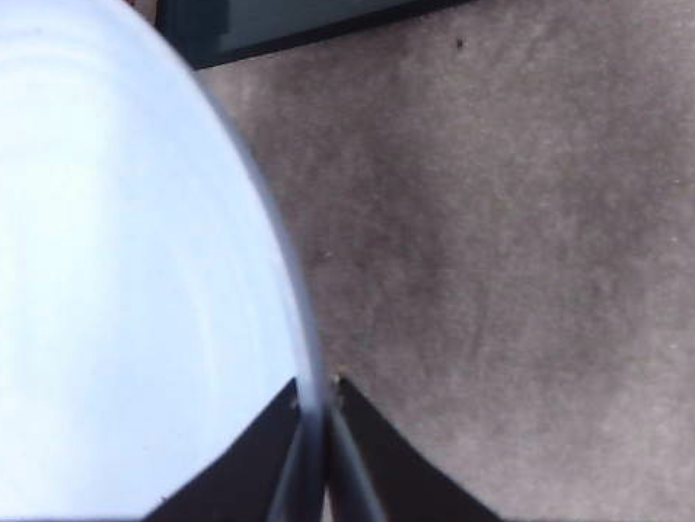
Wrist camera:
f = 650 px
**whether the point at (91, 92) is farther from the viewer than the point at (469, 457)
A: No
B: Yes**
A

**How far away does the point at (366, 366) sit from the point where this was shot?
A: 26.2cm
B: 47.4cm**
A

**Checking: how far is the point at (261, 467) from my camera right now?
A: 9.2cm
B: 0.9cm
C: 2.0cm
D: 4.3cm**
A

